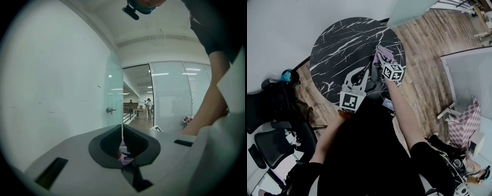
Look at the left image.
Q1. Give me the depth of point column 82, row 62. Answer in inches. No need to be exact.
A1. 25 in

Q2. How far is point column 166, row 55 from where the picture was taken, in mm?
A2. 1224 mm

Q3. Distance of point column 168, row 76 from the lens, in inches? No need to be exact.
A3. 50 in

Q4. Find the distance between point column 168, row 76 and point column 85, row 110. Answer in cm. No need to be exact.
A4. 200 cm

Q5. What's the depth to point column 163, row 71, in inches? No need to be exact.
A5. 52 in

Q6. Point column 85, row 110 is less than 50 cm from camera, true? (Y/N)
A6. N

